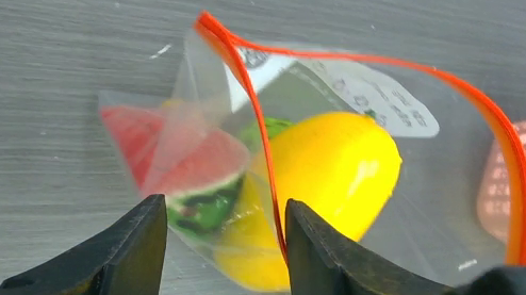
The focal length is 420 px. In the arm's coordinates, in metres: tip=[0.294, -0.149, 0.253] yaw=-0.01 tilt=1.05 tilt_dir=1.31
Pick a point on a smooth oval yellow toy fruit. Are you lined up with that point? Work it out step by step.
Smooth oval yellow toy fruit: pixel (338, 161)
Where the gripper would land if lowered vertically: (120, 207)
Error right in the picture ≈ 0.069 m
Error up in the picture ≈ 0.022 m
Picture right, in the arm's axes = (cos(yaw), sin(yaw)) = (cos(-0.01), sin(-0.01)) = (1.000, -0.010)
Picture up, in the arm's axes = (-sin(yaw), cos(yaw)) = (0.010, 1.000)
Move = error right · picture right + error up · picture up = 0.069 · (1.000, -0.010) + 0.022 · (0.010, 1.000) = (0.069, 0.021) m
Target = tip + move = (0.294, -0.149) + (0.069, 0.021) = (0.363, -0.128) m
Distance to move = √(0.069² + 0.021²) = 0.072 m
Lined up (within 0.02 m)? 0.072 ≥ 0.02, so no
